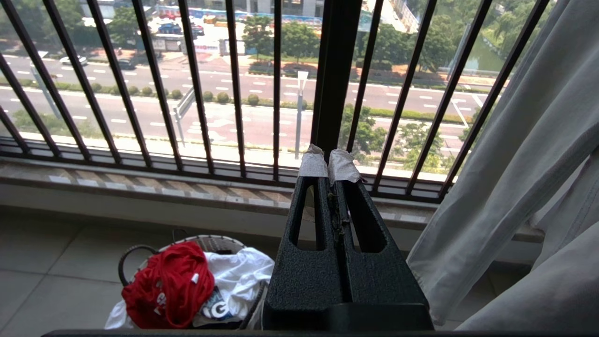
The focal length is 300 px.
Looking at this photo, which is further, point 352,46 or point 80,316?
point 80,316

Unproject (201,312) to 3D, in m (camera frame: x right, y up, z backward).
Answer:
(-0.265, -0.385, -0.820)

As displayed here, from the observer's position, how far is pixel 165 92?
1.047 m

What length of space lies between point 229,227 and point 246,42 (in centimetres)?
76.8

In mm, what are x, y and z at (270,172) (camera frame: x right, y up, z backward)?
(-117, -14, -1217)

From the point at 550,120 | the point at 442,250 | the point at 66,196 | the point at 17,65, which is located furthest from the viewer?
the point at 66,196

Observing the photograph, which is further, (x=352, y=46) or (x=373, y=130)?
(x=373, y=130)

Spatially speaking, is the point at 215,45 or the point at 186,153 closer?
the point at 215,45

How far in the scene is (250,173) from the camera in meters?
1.216

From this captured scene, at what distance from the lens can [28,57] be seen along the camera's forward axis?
1.023m

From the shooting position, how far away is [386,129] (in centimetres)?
106.7

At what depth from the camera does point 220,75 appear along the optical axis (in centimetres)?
98.2

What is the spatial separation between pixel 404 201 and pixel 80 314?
130.5 cm

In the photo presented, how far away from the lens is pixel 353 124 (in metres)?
1.019

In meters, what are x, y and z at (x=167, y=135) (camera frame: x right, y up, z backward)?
(-0.486, 0.126, -1.124)

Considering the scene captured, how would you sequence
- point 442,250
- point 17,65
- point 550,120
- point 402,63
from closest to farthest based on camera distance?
point 550,120
point 442,250
point 402,63
point 17,65

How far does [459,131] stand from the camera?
3.395 ft

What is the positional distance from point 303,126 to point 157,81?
50.6cm

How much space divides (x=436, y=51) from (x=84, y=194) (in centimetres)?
142.8

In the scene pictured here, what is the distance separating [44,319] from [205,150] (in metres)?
0.863

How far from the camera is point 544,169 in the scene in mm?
455

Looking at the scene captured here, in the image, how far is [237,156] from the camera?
1223 millimetres

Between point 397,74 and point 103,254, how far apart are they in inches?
54.58
